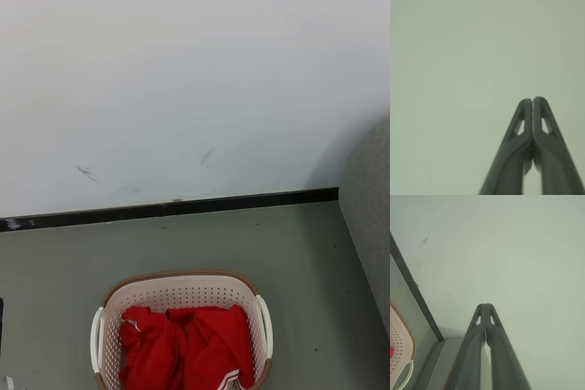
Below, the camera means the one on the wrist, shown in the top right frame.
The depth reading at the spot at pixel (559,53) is 55.9 cm.
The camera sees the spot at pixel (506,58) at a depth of 56.4 cm.
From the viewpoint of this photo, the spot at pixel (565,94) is 61.8 cm away.
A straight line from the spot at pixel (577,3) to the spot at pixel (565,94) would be 23.8 cm long.
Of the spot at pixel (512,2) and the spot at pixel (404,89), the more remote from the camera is the spot at pixel (404,89).
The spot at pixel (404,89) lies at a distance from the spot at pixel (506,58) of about 25.6 cm.
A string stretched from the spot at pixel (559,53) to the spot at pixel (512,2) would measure 17.1 cm.
